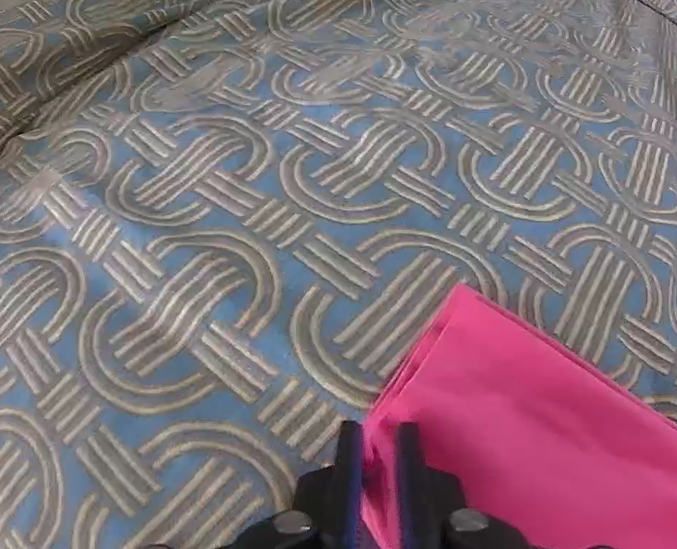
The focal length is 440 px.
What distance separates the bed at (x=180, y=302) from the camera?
16.5 centimeters
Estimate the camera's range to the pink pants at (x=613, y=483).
12.4 centimeters
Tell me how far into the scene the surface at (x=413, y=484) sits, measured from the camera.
9.2 centimeters
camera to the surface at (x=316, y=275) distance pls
17.2 centimeters
